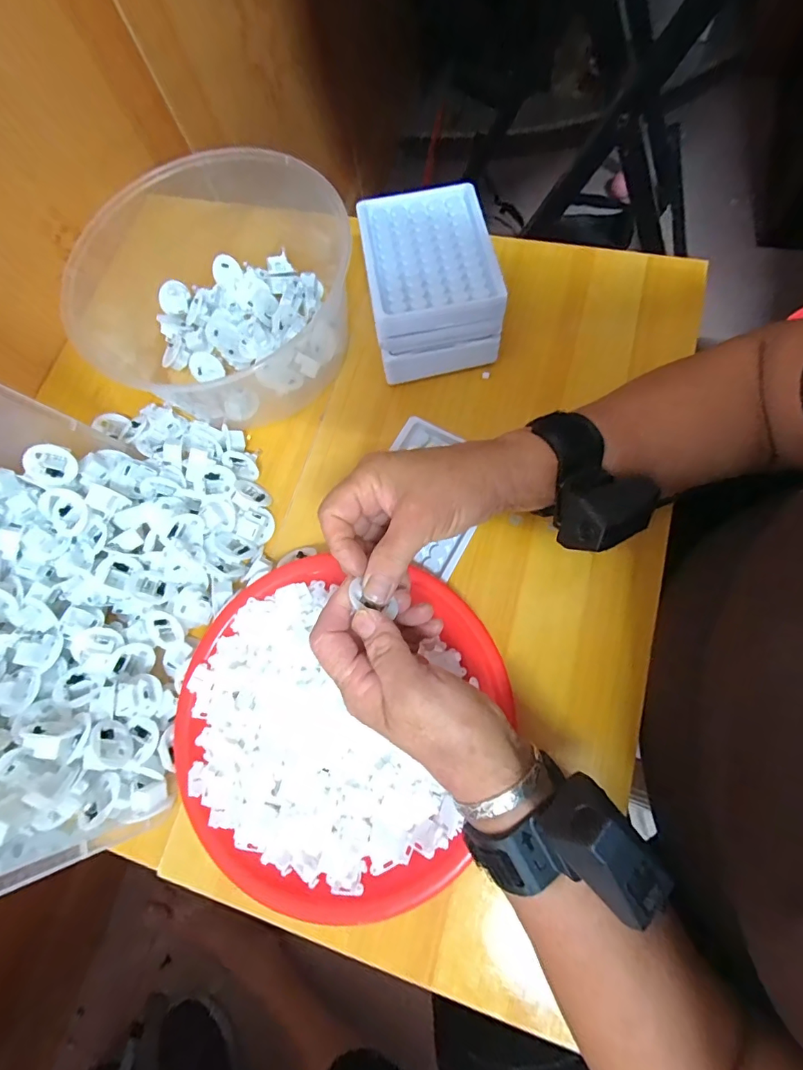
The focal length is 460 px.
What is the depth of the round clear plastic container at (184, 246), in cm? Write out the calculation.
Opposite edges: (61, 288), (346, 288)
Actual size: about 25.0 cm
Size in the image = 346 - 61 = 285 px
Distance from the camera = focal length * actual size / size in the image = 460 * 25.0 / 285 = 40.4 cm
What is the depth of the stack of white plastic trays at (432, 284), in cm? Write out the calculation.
Opposite edges: (419, 191), (450, 373)
Actual size: about 15.7 cm
Size in the image = sqrt((450 - 419)^2 + (373 - 191)^2) = 185 px
Distance from the camera = focal length * actual size / size in the image = 460 * 15.7 / 185 = 39.0 cm
